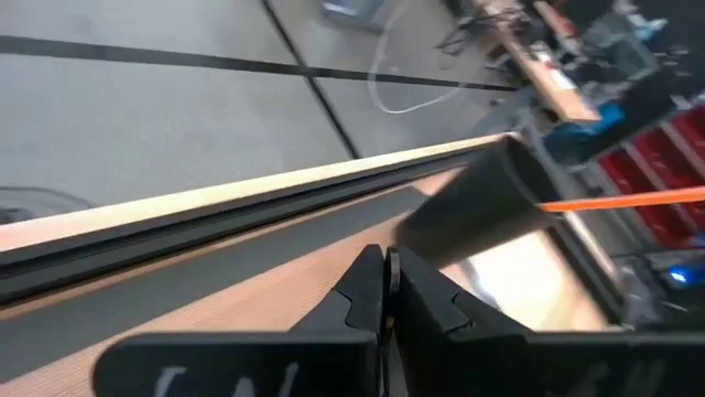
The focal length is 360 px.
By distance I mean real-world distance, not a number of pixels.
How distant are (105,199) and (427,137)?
1810 millimetres

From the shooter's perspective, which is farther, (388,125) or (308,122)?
(388,125)

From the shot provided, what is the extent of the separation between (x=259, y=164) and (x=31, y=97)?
67.8cm

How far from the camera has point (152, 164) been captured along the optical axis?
3.658 feet

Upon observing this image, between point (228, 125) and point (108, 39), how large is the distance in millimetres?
489

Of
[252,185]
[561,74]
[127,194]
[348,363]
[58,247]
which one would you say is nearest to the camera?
[348,363]

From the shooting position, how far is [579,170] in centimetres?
364.4

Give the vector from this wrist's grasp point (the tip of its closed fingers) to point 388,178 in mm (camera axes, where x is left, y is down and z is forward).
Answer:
(-22, -43, 244)

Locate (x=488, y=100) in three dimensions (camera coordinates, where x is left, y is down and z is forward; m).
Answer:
(-1.284, -0.973, 3.427)

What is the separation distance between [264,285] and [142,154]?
3.558 feet

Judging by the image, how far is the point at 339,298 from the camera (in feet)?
0.234

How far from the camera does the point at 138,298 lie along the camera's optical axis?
0.187 m

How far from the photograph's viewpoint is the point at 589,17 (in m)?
3.602

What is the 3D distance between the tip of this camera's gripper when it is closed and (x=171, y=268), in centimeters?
15.2

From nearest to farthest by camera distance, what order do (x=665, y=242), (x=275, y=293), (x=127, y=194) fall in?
(x=275, y=293), (x=127, y=194), (x=665, y=242)

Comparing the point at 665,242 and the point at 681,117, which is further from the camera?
the point at 665,242

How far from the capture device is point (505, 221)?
0.261 meters

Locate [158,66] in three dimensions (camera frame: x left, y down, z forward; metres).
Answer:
(0.734, -0.502, 1.314)

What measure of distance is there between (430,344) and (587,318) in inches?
21.57

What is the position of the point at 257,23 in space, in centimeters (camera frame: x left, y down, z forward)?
(50.5, -91.4, 182.0)

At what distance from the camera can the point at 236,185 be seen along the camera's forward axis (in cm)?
25.2

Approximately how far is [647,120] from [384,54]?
2.623 meters

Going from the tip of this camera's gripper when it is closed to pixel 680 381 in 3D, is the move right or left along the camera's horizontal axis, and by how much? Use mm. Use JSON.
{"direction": "right", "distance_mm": 23}

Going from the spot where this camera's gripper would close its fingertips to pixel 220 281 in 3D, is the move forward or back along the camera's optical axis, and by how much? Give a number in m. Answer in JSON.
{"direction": "forward", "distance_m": 0.109}

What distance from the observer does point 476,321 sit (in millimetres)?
62

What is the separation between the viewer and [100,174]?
1009 mm

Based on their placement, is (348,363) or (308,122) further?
(308,122)
